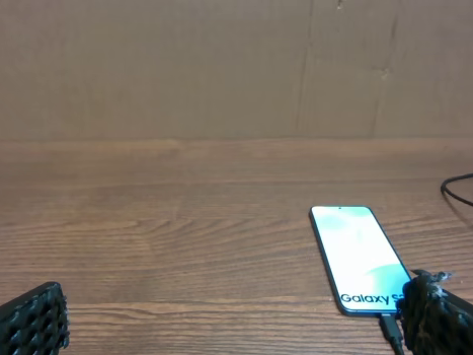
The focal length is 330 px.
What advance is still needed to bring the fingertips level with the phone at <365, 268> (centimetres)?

18.1 centimetres

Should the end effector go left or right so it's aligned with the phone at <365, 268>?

Right

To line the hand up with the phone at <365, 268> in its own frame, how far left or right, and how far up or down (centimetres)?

Right 13.7 centimetres, then down 14.4 centimetres

